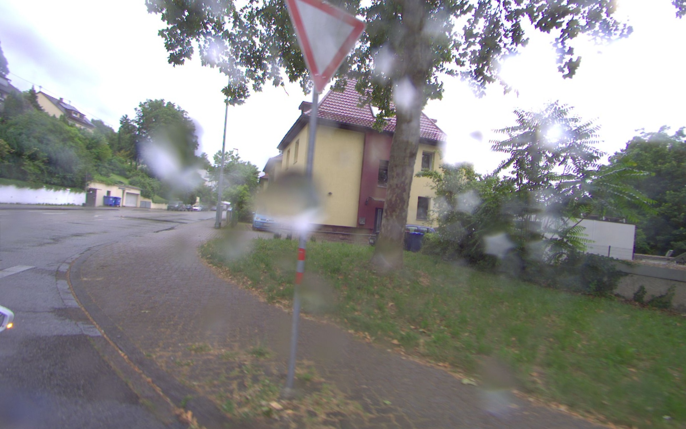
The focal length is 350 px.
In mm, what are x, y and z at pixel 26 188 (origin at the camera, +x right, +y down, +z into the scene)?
(-25155, -2673, 27907)

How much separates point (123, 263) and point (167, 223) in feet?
55.0

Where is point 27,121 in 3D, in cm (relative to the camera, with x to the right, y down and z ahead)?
(-3182, -996, 3537)

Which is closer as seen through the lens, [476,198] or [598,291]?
[598,291]

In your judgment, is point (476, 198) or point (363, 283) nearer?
point (363, 283)

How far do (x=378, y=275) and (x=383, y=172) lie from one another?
19.0m

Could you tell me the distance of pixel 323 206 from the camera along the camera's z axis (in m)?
21.4

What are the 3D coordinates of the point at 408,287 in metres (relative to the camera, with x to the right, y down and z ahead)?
(1.20, 1.14, 6.63)

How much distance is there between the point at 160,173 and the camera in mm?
78767

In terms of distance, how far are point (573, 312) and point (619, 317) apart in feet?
2.41

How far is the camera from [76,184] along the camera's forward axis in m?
36.0

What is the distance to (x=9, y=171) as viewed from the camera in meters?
26.2

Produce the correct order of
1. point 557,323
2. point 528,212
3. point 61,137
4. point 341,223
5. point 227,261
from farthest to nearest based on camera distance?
point 61,137 → point 341,223 → point 528,212 → point 227,261 → point 557,323

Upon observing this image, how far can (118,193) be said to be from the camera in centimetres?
5114

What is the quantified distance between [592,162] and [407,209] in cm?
662

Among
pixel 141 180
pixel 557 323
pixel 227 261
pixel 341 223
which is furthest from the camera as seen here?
pixel 141 180

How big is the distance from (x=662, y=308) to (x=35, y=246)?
1420 centimetres

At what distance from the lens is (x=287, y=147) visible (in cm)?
2852

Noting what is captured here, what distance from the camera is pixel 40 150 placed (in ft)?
97.7

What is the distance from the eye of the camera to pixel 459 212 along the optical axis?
474 inches

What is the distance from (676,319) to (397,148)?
599cm

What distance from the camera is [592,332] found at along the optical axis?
5.39 meters
